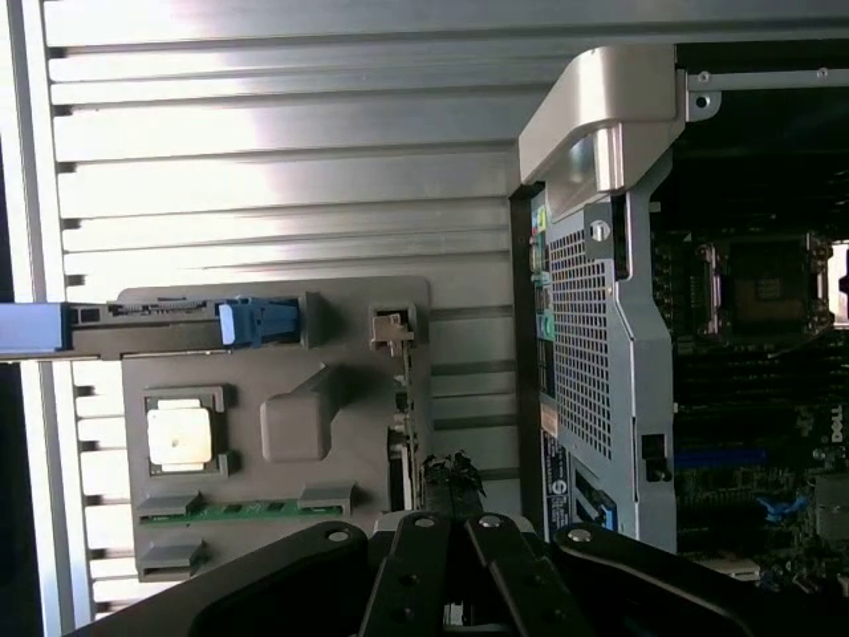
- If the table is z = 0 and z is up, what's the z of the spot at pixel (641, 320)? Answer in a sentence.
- Relative to the table, the height of the spot at pixel (641, 320) is 14.9 centimetres.
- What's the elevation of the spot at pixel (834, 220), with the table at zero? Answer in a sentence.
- Relative to the table, the height of the spot at pixel (834, 220) is 0.0 centimetres.
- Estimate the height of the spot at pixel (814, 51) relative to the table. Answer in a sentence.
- Measured up from the table, the spot at pixel (814, 51) is at 15.2 centimetres.
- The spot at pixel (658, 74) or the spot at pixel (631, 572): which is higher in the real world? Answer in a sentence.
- The one that's higher is the spot at pixel (631, 572).
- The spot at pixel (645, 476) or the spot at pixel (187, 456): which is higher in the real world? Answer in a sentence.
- The one that's higher is the spot at pixel (645, 476).
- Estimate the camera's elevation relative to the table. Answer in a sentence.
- The lens's height over the table is 36.9 centimetres.
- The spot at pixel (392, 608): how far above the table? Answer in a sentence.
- Relative to the table, the height of the spot at pixel (392, 608) is 29.4 centimetres.
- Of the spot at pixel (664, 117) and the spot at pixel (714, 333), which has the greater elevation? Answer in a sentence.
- The one that's higher is the spot at pixel (664, 117).
